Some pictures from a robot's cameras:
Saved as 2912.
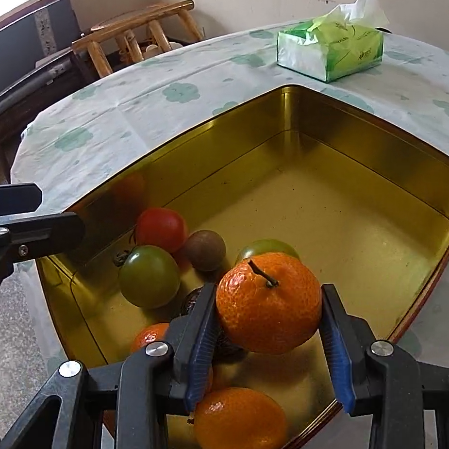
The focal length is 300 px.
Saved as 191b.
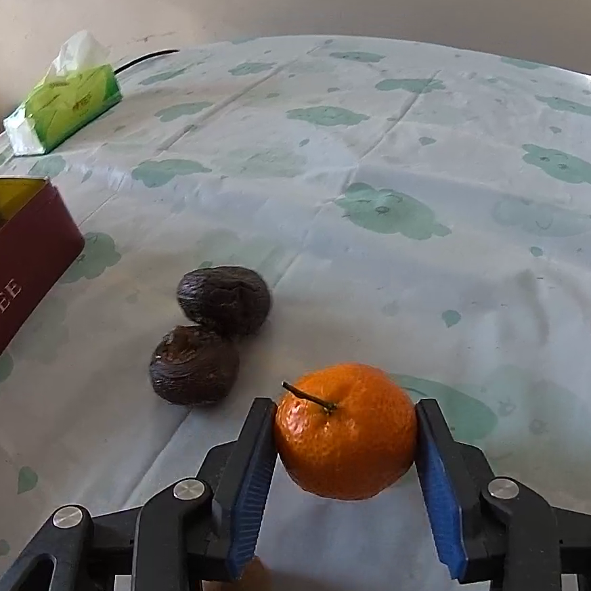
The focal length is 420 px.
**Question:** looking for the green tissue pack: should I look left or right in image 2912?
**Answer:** Right

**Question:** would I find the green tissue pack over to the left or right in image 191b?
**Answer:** Left

